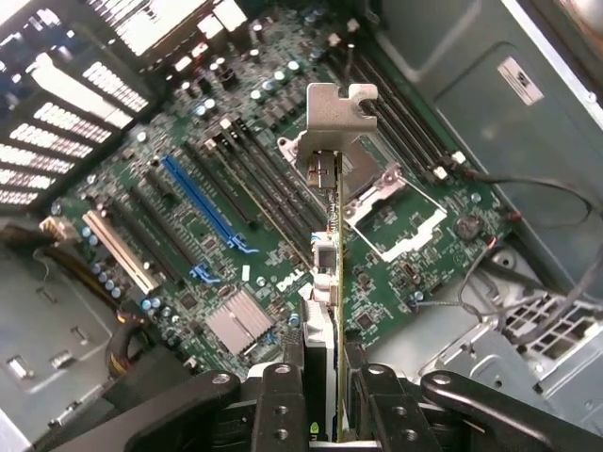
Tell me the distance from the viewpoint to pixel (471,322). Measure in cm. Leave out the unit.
34.3

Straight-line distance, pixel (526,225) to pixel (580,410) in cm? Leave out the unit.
14.8

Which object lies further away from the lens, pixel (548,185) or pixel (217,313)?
pixel (217,313)

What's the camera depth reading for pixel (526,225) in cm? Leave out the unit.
32.6

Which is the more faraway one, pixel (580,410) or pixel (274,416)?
pixel (580,410)

